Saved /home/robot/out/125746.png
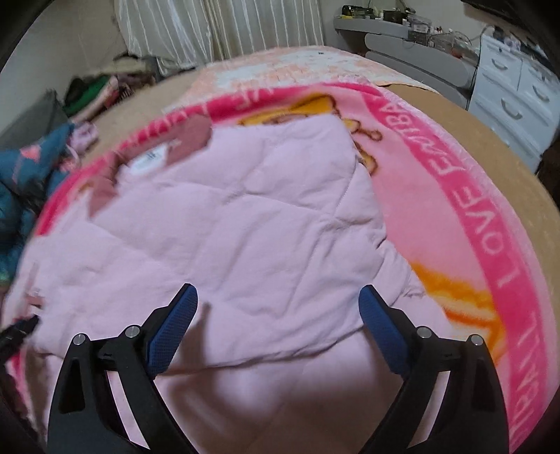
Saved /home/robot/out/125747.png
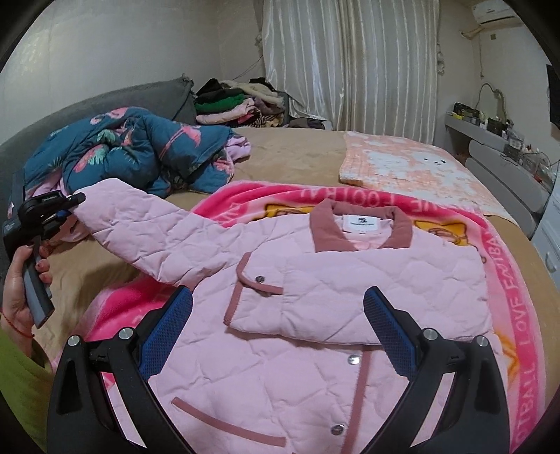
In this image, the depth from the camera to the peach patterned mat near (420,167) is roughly 0.786 m.
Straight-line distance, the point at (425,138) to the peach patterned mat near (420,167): 1.772 m.
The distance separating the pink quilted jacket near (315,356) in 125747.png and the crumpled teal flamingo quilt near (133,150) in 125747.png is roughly 0.775 m.
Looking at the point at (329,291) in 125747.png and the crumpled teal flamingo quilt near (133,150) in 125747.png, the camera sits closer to the point at (329,291) in 125747.png.
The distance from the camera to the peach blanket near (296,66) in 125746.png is 0.561 m.
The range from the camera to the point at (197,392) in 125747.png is 0.189 m.
